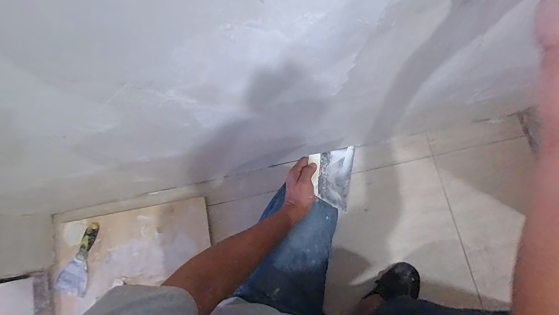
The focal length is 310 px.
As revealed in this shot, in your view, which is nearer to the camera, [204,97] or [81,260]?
[204,97]

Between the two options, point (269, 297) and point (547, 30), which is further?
point (269, 297)

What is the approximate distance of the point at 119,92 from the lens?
0.344m

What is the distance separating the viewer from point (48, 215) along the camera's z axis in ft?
2.587

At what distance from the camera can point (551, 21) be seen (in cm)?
18.5

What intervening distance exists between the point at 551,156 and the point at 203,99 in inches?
14.12

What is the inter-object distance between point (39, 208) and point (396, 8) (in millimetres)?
848

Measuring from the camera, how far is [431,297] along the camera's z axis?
829 mm

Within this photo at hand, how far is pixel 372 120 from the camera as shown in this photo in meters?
0.686

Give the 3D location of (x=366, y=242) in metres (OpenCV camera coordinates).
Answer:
(0.246, 0.240, 0.868)

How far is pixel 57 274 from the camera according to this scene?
2.662 feet

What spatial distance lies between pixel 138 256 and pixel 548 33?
904mm

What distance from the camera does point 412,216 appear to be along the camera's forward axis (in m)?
0.865

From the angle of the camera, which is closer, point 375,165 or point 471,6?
point 471,6

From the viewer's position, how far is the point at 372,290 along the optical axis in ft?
2.689

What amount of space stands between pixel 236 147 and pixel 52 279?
617 mm

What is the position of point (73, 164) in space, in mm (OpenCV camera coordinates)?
(-366, 12, 543)

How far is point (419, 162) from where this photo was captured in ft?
2.871

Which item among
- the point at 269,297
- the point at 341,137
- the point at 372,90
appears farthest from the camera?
the point at 341,137

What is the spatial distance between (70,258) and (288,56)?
2.742ft

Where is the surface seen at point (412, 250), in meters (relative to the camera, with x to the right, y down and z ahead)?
(0.377, 0.262, 0.864)

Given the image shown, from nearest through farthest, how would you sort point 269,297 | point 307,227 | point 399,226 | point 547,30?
point 547,30
point 269,297
point 307,227
point 399,226

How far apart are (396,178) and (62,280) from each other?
3.110 ft
